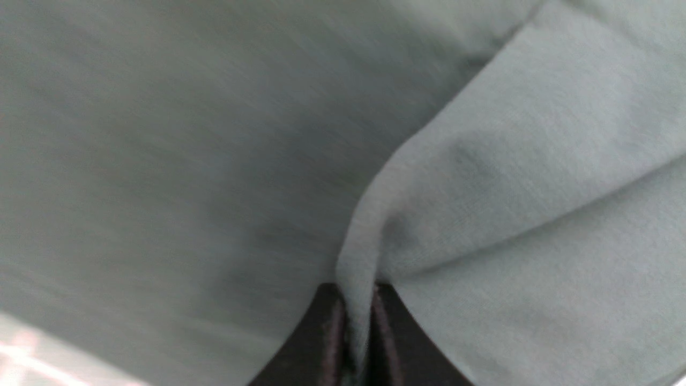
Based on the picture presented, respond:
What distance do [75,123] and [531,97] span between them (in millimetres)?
120

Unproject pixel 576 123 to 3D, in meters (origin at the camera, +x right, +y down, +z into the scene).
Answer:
(0.059, -0.019, 0.125)

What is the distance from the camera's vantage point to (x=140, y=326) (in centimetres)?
16.1

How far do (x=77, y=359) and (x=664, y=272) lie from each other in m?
0.189

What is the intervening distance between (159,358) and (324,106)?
10.5 centimetres

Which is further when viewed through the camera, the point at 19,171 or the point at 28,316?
the point at 28,316

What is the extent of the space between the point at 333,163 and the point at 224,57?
4.0cm

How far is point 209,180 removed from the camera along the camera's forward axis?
0.139m

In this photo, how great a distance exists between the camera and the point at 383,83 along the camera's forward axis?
127 mm

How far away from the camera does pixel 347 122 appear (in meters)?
0.132

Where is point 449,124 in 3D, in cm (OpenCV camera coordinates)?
(2.8, -2.0, 12.8)

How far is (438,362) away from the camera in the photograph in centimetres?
8.1

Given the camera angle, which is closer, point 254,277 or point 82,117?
point 82,117

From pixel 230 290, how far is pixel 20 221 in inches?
2.53

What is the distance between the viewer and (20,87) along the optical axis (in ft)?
0.412

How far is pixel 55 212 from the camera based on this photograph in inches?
5.60

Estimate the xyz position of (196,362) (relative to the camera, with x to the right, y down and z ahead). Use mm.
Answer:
(-51, 56, 167)

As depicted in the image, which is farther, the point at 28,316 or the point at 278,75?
the point at 28,316

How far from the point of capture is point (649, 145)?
0.418 ft

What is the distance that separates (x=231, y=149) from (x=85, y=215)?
49mm

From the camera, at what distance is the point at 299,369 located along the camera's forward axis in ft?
0.256
